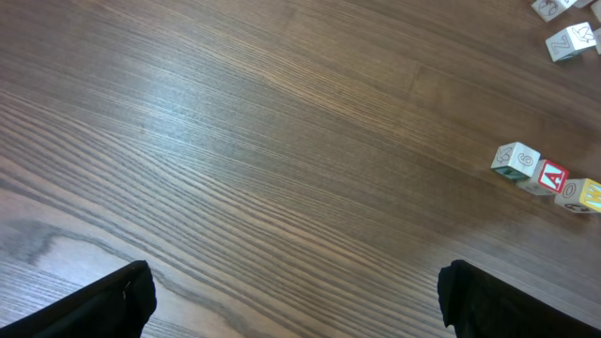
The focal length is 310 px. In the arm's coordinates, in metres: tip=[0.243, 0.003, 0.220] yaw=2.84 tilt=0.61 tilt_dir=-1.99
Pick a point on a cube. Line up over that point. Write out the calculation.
Cube: at (516, 158)
Where the gripper would land: (281, 233)
Gap right in the picture ≈ 0.252 m
Gap up in the picture ≈ 0.082 m
Picture right, in the arm's axes = (cos(yaw), sin(yaw)) = (cos(2.84), sin(2.84)) = (-0.955, 0.297)
Picture up, in the arm's axes = (-sin(yaw), cos(yaw)) = (-0.297, -0.955)
Move = gap right * picture right + gap up * picture up = 0.252 * (-0.955, 0.297) + 0.082 * (-0.297, -0.955) = (-0.265, -0.003) m
New position = tip + move = (0.243, 0.003) + (-0.265, -0.003) = (-0.022, 0.000) m
Length of the move = sqrt((-0.265)^2 + (-0.003)^2) = 0.265 m
Lined up before moving (within 0.02 m)? 0.265 >= 0.02, so no
